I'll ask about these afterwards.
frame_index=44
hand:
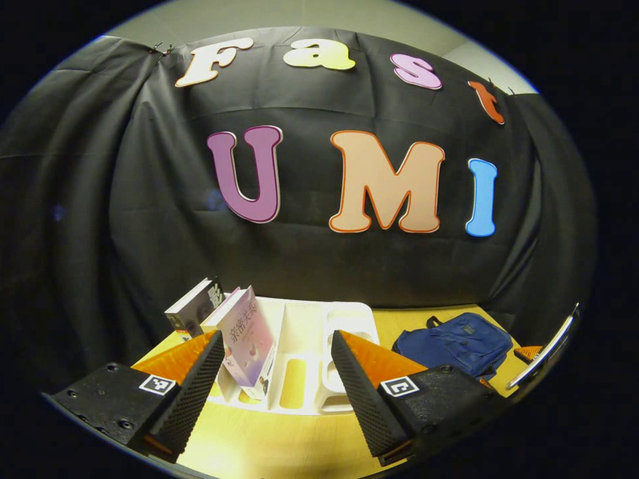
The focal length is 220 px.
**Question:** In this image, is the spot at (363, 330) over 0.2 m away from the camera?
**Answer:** Yep.

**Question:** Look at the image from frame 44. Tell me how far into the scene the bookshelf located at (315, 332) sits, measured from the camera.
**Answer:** Approximately 0.453 m.

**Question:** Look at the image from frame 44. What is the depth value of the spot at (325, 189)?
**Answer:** 0.552 m or so.

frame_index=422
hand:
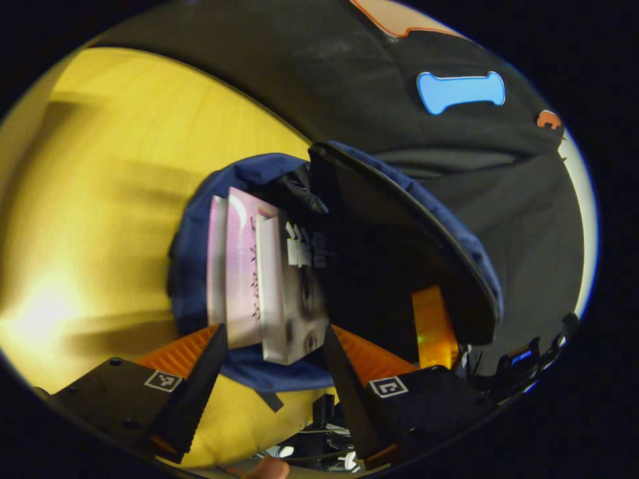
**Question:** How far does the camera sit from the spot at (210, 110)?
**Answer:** The spot at (210, 110) sits about 0.256 m away.

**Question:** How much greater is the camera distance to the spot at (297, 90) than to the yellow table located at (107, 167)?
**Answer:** Just about 0.210 m.

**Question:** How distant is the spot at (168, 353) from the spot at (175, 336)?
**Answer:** Approximately 0.107 m.

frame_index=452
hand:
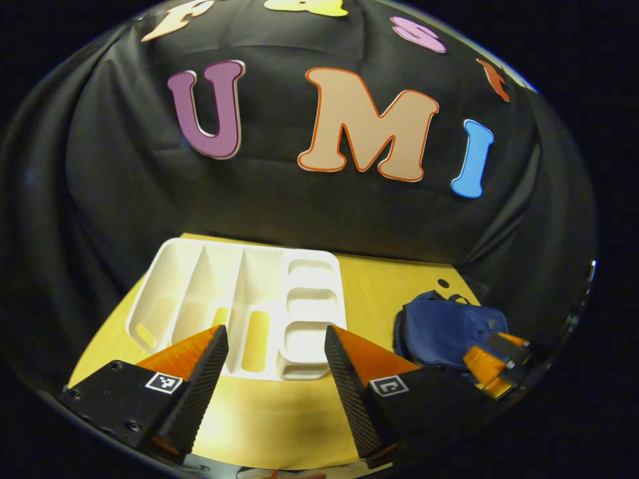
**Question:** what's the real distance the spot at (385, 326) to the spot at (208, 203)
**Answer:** They're about 0.638 m apart.

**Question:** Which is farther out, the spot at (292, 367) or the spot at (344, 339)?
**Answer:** The spot at (292, 367) is the farther one.

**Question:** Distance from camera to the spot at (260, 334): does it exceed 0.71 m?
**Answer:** Nope.

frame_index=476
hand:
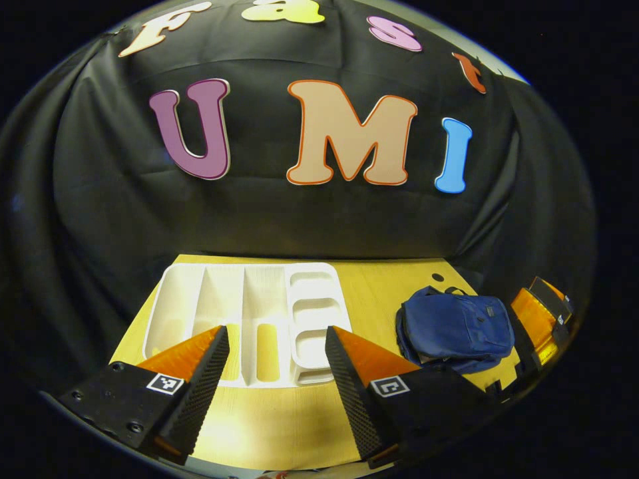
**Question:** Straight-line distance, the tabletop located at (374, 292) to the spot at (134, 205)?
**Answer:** Just about 0.814 m.

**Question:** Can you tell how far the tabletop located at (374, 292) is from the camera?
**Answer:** Looks like 0.639 m.

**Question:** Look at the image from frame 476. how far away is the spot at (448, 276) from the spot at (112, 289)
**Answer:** Roughly 1.330 m.

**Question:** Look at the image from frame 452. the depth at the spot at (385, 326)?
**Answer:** The camera is 0.492 m from the spot at (385, 326).

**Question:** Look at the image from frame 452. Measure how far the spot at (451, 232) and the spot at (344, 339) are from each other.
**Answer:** I get 0.722 m.

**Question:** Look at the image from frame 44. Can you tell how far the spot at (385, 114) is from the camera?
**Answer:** Roughly 0.492 m from the viewpoint.

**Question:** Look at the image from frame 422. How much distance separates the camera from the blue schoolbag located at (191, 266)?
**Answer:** The blue schoolbag located at (191, 266) sits about 0.159 m away.

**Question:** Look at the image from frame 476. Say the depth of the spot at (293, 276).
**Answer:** The camera is 0.416 m from the spot at (293, 276).

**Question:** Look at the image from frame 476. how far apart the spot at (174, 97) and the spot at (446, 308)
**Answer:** My estimate is 0.940 m.

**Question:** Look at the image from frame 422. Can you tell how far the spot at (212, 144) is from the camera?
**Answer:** 0.252 m, roughly.

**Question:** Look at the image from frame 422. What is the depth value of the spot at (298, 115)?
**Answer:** Close to 0.424 m.

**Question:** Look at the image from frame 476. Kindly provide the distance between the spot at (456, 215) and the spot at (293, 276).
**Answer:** Looks like 0.657 m.

